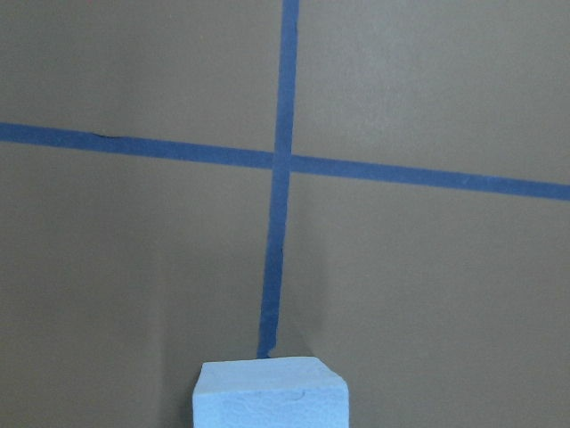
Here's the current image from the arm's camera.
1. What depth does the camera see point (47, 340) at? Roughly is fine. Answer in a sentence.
Looking through the camera, point (47, 340) is about 22 centimetres away.
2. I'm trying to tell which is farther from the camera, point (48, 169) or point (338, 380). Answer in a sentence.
Measured from the camera, the farther of point (48, 169) and point (338, 380) is point (48, 169).
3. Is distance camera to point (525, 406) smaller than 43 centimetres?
yes
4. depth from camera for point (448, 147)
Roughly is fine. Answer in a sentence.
The camera is separated from point (448, 147) by 26 centimetres.
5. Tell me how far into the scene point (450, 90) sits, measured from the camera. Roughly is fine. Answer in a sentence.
The camera is separated from point (450, 90) by 26 centimetres.
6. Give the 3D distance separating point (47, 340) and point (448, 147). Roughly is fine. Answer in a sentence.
The distance from point (47, 340) to point (448, 147) is 24 centimetres.
